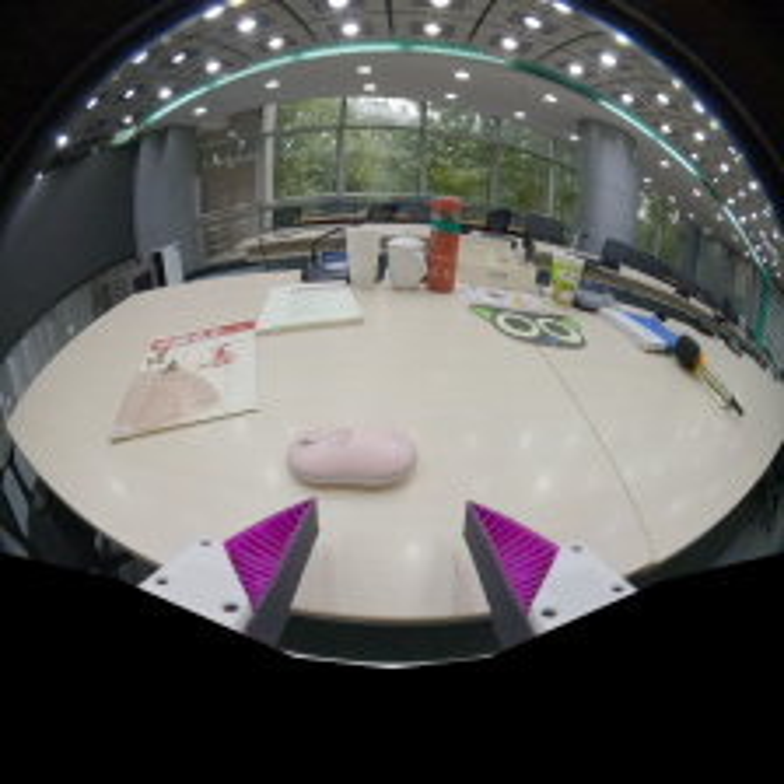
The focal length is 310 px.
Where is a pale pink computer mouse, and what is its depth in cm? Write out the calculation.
Pixel: (365, 456)
Endpoints: (288, 456), (414, 456)
Apparent size = 414 - 288 = 126 px
Actual size ≈ 10.1 cm
Distance = focal length · actual size / apparent size = 310 · 10.1 / 126 = 24.8 cm
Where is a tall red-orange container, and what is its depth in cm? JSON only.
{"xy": [446, 215], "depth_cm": 56.8}
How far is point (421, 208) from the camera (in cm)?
268.6
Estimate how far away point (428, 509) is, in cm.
22.0
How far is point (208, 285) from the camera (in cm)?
76.8
